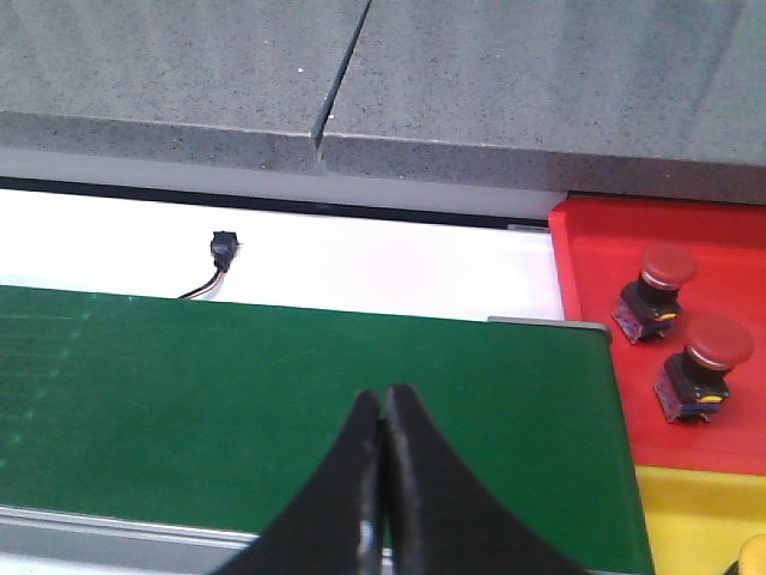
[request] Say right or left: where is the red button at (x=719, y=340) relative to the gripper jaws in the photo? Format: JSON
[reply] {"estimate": "right"}
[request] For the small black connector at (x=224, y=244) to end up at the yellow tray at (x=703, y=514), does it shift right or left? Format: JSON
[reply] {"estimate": "right"}
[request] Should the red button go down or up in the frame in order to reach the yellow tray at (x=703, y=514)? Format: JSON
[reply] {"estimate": "down"}
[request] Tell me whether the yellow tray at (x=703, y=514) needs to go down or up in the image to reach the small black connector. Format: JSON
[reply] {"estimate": "up"}
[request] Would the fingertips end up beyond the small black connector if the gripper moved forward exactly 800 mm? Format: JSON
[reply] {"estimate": true}
